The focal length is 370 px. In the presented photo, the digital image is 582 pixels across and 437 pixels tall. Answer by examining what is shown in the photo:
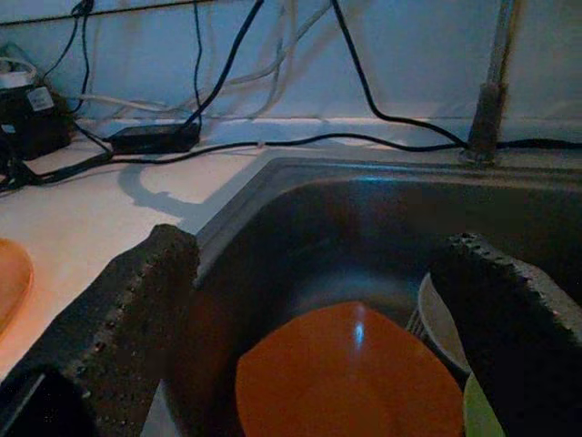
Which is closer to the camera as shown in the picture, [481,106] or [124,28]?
[481,106]

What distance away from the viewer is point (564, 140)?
1.435 ft

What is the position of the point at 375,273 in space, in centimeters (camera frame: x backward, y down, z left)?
(-48.1, 7.9, -11.3)

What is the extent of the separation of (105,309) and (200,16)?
0.523 meters

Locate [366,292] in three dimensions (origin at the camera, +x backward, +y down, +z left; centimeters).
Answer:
(-47.7, 10.4, -10.1)

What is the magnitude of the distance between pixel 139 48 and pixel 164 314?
0.583m

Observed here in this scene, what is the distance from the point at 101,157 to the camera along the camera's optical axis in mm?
549

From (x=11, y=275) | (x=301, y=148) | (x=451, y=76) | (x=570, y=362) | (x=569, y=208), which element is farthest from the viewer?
(x=301, y=148)

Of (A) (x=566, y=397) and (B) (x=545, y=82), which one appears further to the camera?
(B) (x=545, y=82)

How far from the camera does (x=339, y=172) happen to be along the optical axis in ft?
1.502

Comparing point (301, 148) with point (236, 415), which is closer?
point (236, 415)

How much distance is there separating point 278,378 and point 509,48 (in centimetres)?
41.1

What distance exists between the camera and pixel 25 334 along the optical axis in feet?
0.854

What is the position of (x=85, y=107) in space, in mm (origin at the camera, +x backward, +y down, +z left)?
(-642, -188, 362)

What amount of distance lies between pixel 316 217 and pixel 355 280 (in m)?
0.105

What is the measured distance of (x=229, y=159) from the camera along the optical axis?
0.524 m

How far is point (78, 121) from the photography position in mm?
651

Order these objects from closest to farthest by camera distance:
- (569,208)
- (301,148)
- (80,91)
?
(569,208) < (301,148) < (80,91)

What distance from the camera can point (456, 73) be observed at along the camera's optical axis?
17.44 inches

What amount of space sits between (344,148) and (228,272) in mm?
260

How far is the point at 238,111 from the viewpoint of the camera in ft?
1.845

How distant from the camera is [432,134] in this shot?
472 mm

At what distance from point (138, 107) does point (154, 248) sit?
0.594m
